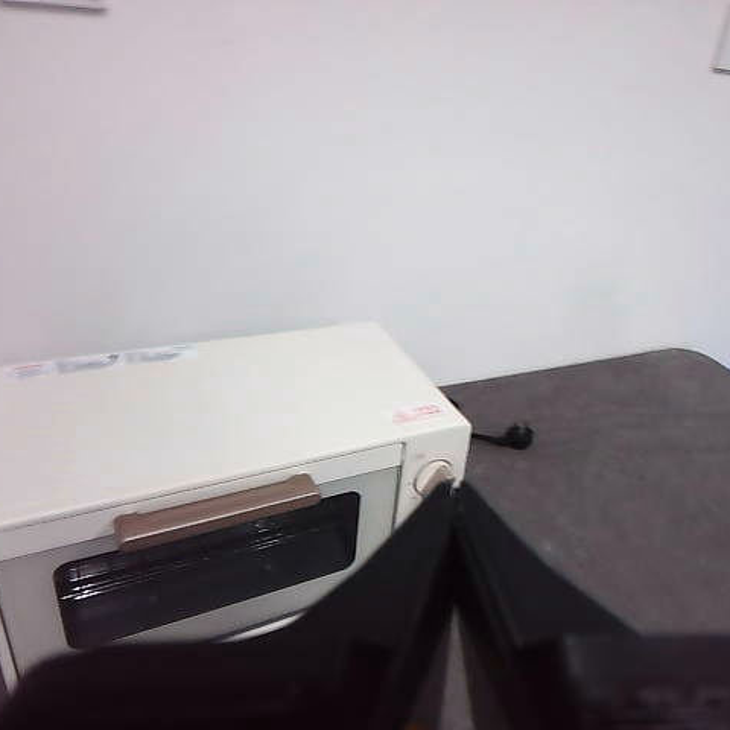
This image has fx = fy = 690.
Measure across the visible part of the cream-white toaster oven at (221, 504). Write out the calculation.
Real span ≈ 25.6 cm
Endpoints: (187, 346), (249, 630)
Apparent span = √((249 − 187)² + (630 − 346)²) = 291 px
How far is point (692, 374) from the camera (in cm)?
115.7
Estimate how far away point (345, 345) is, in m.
0.68
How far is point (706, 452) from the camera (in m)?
0.96
